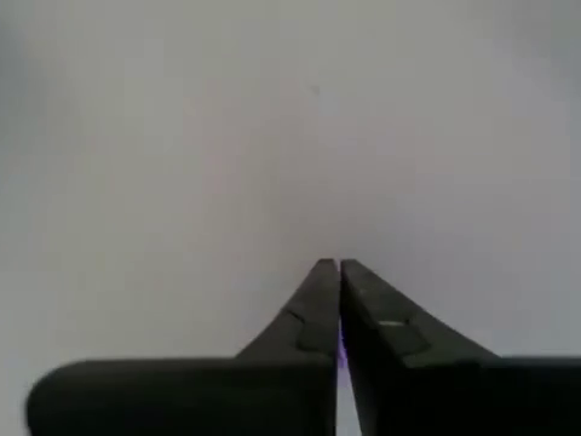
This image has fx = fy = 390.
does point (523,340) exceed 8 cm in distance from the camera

Yep

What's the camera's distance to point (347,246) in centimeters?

About 12.0 cm.

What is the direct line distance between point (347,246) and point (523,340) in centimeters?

My estimate is 6.0 cm.

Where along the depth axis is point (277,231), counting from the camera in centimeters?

Point (277,231) sits about 12.1 cm away.

